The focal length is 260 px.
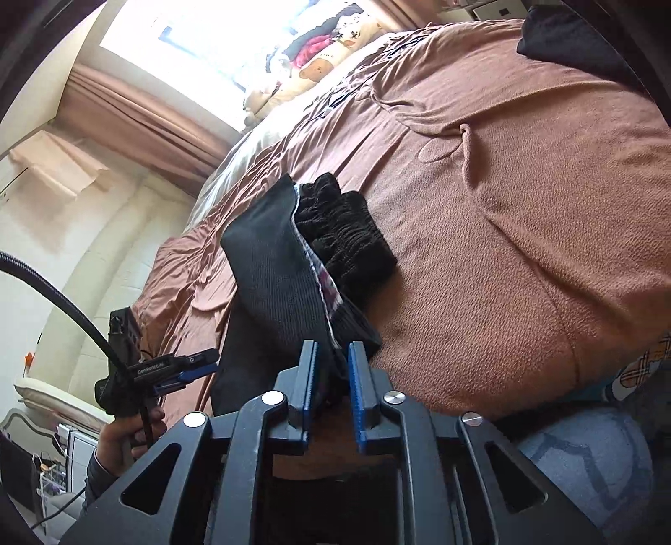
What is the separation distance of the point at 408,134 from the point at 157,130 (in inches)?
69.86

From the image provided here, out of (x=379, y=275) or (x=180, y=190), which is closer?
(x=379, y=275)

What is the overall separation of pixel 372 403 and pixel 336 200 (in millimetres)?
232

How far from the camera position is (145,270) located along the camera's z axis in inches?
47.23

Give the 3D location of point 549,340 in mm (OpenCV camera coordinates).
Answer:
(126, 33, 112)

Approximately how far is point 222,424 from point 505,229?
0.206m

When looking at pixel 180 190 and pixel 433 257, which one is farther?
pixel 180 190

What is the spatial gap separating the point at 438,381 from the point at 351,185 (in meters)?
0.293

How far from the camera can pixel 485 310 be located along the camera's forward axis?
15.4cm

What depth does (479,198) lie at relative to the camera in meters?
0.189

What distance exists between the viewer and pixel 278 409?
0.241 feet

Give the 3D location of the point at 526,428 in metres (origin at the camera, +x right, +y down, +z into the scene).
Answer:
(0.121, 0.090, 0.111)

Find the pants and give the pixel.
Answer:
(285, 276)

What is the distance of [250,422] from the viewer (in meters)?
0.065

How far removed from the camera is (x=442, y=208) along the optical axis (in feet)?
0.726

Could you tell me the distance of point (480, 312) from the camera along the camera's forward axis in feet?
0.512

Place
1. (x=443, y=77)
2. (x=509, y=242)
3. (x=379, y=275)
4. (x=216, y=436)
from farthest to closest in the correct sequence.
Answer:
(x=443, y=77) > (x=379, y=275) > (x=509, y=242) > (x=216, y=436)

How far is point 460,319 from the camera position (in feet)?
0.540
